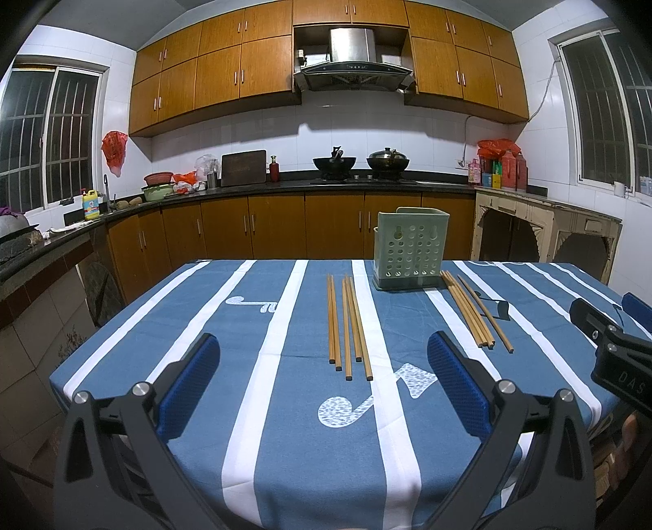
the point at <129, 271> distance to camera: 1317mm.
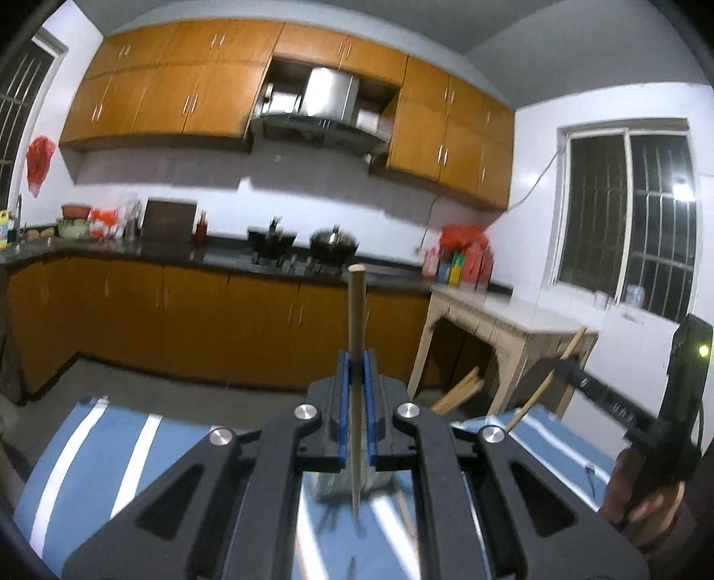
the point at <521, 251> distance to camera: 1854mm.
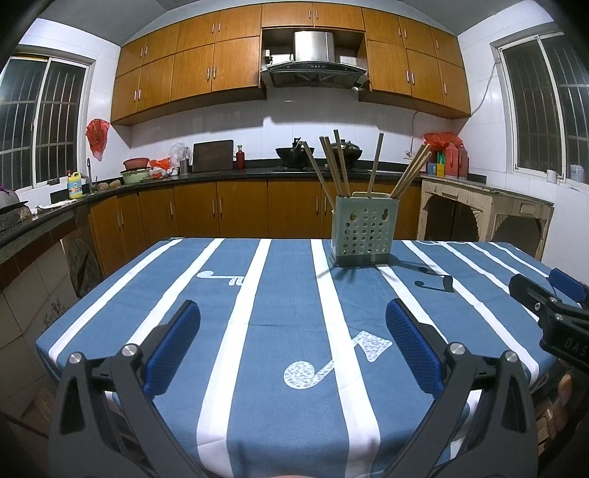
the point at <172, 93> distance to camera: 1510mm.
